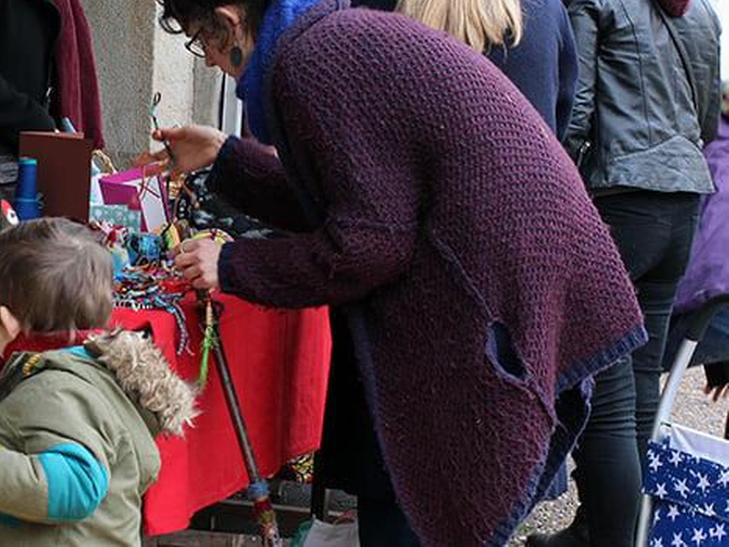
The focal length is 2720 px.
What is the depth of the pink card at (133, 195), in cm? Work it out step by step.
Endpoints: (103, 199), (167, 199)
Physical size: about 15.9 cm
Size in pixels = 167 - 103 = 64 px
Depth = focal length * physical size / size in pixels = 2720 * 15.9 / 64 = 675.8 cm
